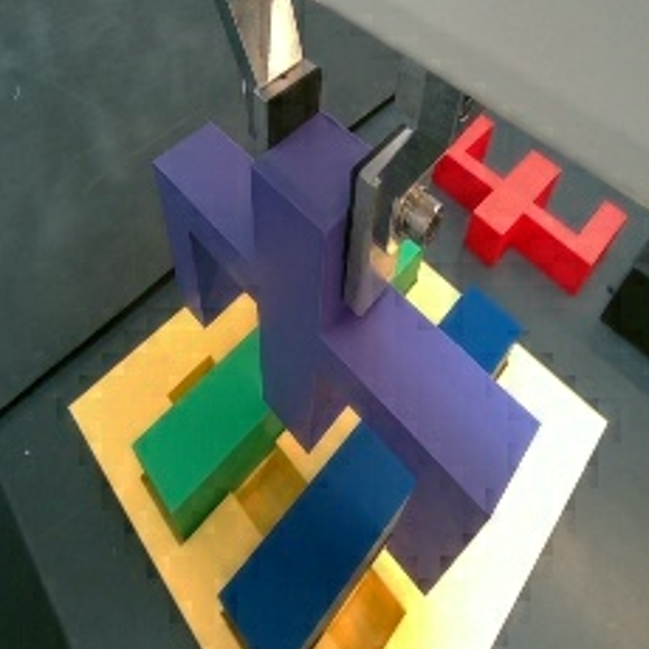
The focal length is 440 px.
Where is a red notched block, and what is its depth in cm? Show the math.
Location: (509, 210)
Edges: (484, 262), (551, 164)
Size in the image = √((551 − 484)² + (262 − 164)²) = 119 px
Physical size ≈ 10.1 cm
Distance = focal length × physical size ÷ size in the image = 440 × 10.1 ÷ 119 = 37.3 cm
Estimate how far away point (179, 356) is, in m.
0.283
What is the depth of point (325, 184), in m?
0.127
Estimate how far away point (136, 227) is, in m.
0.361
